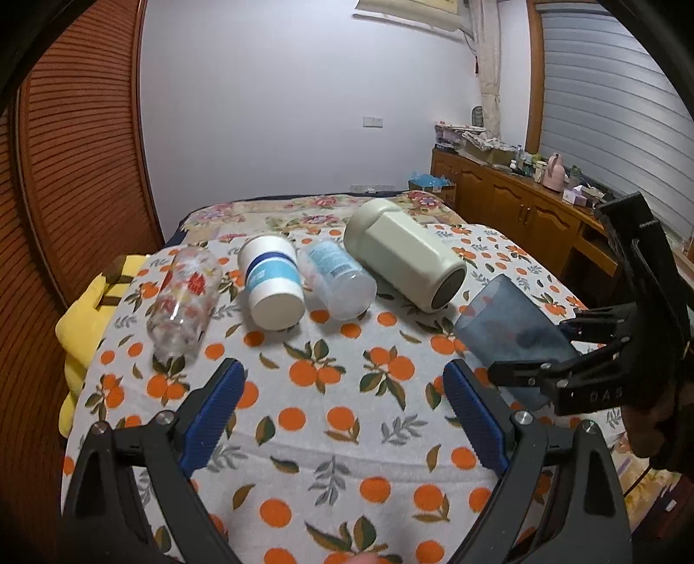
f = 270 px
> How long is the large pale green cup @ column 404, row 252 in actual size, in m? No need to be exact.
0.15 m.
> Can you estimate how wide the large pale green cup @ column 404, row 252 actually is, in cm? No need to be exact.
7 cm.
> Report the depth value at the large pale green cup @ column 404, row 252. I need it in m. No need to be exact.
0.27 m.
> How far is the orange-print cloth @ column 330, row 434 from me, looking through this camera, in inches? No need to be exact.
7 in.
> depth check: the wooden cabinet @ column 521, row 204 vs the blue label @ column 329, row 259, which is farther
The wooden cabinet.
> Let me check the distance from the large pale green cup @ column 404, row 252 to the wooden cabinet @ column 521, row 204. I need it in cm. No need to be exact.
153 cm.
